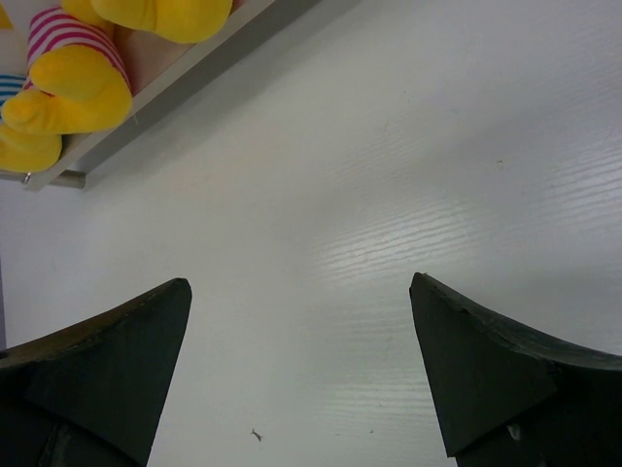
Report the depth value at the surface at (243,203). Tell me briefly. -> About 350 mm from the camera.
Distance of the surface at (220,72) from the lens? Tell me briefly. -> The depth is 373 mm.
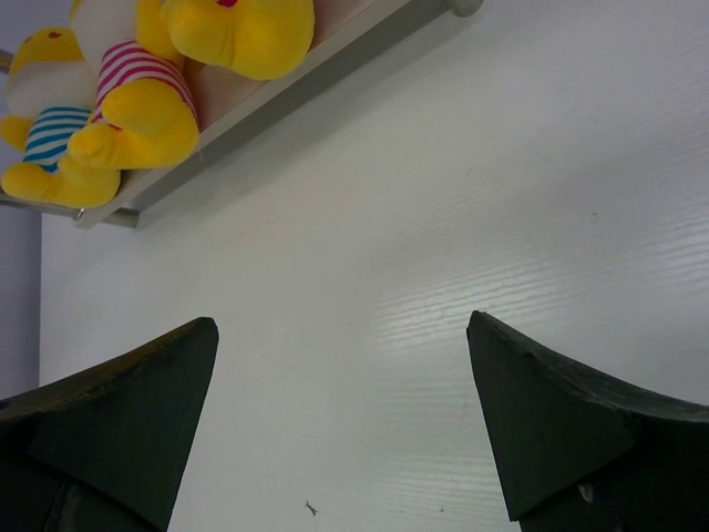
Report the depth value at the surface at (188,212). Tell me briefly. -> About 482 mm from the camera.
Distance of the surface at (2,304) from the lens? Tell me briefly. -> The depth is 707 mm.
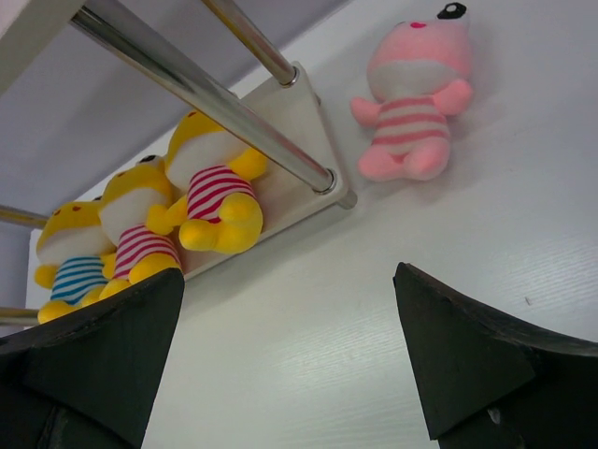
Report the depth value at the surface at (168,311). Tell me briefly. -> About 133 mm from the camera.
Distance of the surface at (352,161) from the lens? Tell me briefly. -> The depth is 461 mm.
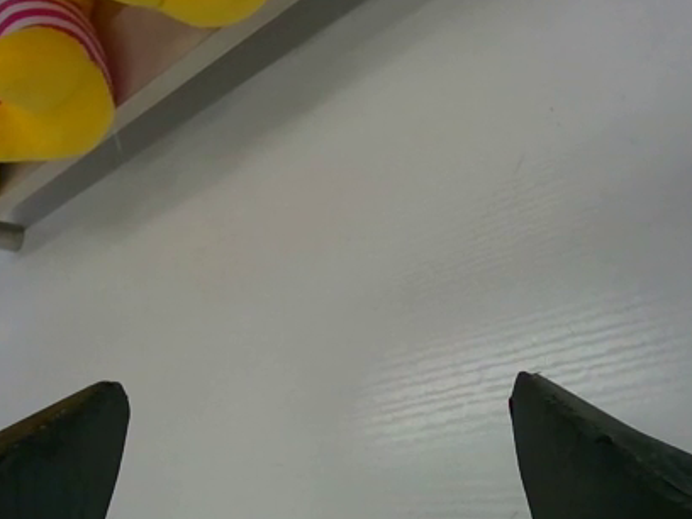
Report the depth value at the surface at (487,270). Tell me briefly. -> About 298 mm from the camera.
Distance of the surface at (197,217) from the lens? Tell me briefly. -> The depth is 426 mm.
